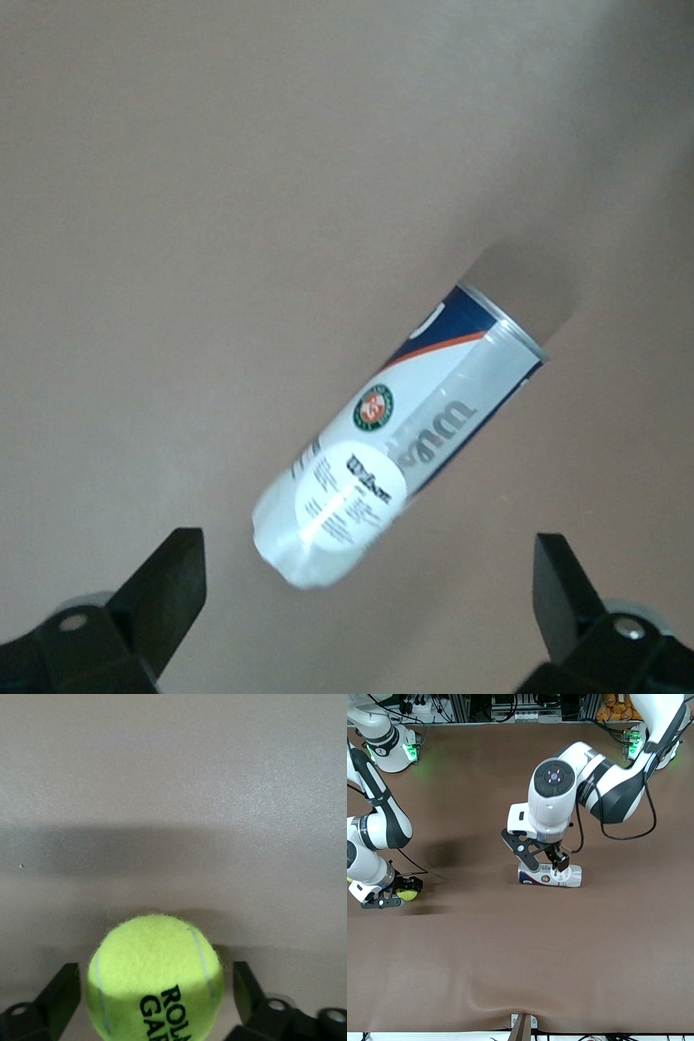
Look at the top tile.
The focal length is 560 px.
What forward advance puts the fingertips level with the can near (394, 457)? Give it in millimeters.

158 mm.

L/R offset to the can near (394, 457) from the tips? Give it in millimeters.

Right: 4 mm.

